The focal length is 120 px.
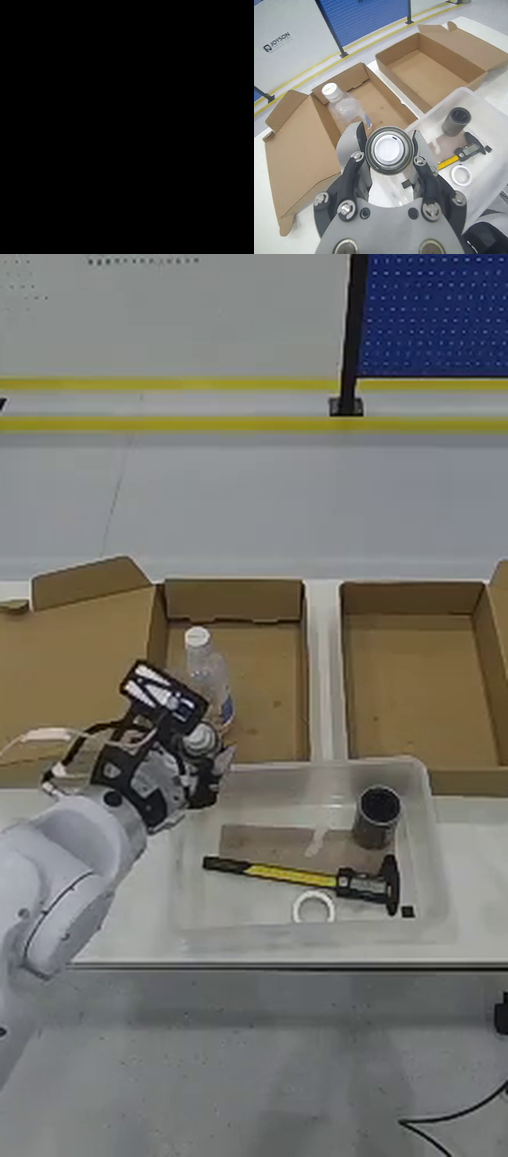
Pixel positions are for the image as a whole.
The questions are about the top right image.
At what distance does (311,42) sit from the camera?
1817mm

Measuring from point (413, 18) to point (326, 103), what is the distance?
2884 millimetres

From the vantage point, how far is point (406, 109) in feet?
1.044

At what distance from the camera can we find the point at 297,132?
38.2 centimetres

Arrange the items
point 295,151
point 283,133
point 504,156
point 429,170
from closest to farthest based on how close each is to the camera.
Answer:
point 429,170, point 504,156, point 295,151, point 283,133

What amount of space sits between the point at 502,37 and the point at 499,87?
0.345 m

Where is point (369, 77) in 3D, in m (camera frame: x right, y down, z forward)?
(-0.043, -0.191, 0.459)

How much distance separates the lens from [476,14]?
1.938m

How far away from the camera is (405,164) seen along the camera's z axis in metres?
0.103

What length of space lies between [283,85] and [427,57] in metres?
2.489

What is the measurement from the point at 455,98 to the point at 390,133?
0.843 ft

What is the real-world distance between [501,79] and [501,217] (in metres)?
0.666

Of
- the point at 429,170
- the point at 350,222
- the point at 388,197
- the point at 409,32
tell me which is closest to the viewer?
the point at 350,222

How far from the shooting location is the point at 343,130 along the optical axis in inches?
15.59

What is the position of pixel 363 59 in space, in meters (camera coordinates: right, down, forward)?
(-0.298, -1.144, 1.987)

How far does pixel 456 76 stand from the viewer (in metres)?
0.398

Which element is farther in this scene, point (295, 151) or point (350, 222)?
point (295, 151)

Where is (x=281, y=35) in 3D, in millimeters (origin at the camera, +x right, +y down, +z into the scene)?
(-1367, -1262, 1568)

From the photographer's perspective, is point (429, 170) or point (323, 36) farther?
point (323, 36)

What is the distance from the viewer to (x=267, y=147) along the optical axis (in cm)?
42.7

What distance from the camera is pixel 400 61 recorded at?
49.4cm

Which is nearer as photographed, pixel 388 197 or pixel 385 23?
pixel 388 197

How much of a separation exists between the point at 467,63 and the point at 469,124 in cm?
20.4
